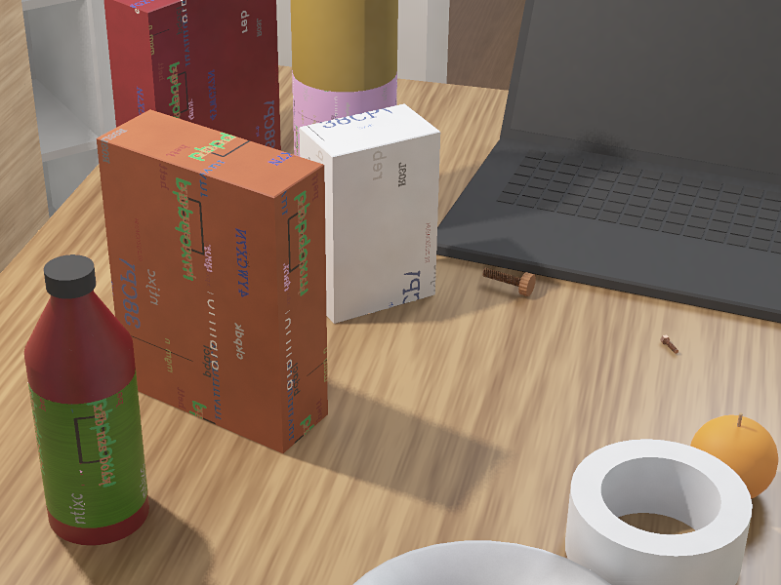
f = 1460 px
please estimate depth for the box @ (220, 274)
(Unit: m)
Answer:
0.986
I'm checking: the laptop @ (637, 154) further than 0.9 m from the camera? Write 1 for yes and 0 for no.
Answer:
1
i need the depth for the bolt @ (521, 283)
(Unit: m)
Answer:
1.207
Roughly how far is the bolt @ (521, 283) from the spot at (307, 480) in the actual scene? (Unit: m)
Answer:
0.291
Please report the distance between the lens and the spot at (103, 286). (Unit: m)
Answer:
1.223
